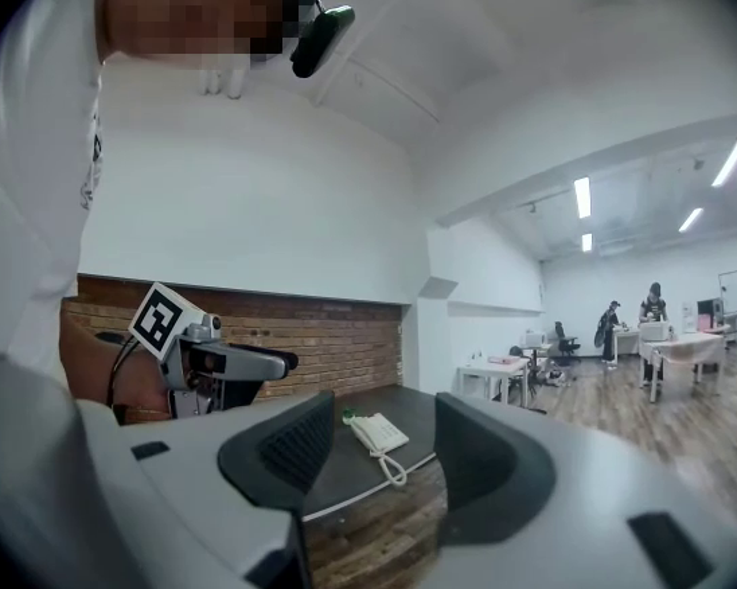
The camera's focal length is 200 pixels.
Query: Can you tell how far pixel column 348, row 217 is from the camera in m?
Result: 1.40
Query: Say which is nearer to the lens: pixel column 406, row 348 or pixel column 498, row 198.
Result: pixel column 498, row 198
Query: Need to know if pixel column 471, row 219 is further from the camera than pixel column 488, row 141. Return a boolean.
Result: True
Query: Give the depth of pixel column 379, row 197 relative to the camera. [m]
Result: 1.60
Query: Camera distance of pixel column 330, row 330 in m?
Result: 1.37
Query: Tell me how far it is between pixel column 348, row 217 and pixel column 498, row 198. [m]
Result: 1.12
